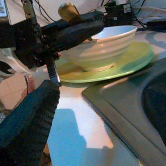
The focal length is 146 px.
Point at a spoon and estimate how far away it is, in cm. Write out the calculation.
Location: (69, 12)
Endpoints: (64, 3), (74, 24)
Apparent size = sqrt((74 - 64)^2 + (24 - 3)^2) = 23 px
Actual size: about 2.6 cm
Distance from the camera = focal length * actual size / apparent size = 146 * 2.6 / 23 = 16.5 cm
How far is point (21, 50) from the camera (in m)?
0.151
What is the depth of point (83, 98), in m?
0.219
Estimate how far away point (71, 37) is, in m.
0.173
